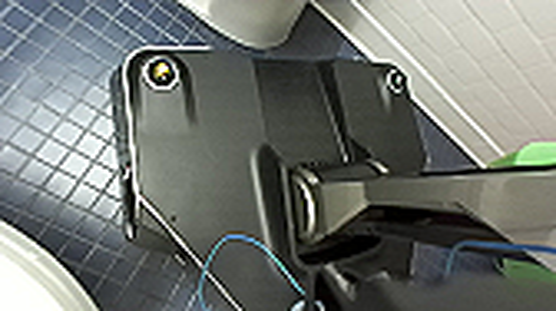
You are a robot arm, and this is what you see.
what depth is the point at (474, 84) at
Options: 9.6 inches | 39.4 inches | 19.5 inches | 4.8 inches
39.4 inches

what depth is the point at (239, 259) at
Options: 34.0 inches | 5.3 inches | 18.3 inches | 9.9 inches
18.3 inches

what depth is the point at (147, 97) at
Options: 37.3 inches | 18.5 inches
18.5 inches

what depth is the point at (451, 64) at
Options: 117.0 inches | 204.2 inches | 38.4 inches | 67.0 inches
38.4 inches

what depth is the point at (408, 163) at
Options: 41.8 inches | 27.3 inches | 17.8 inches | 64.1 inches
27.3 inches

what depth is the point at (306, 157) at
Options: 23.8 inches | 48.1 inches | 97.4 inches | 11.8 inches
23.8 inches

